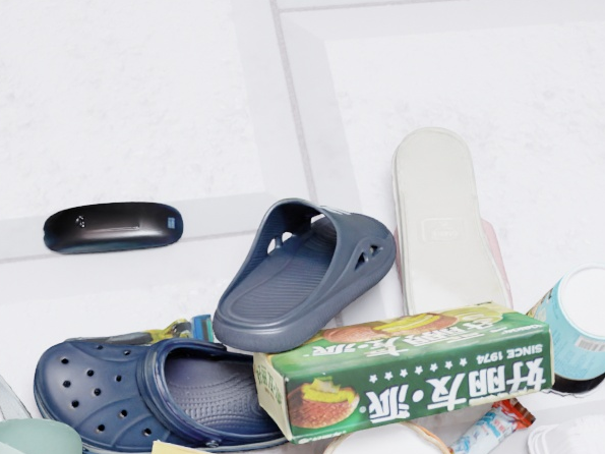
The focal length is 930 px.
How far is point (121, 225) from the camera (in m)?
0.915
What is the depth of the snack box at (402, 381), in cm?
80.8
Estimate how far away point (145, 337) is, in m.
0.877
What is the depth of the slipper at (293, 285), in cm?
84.7
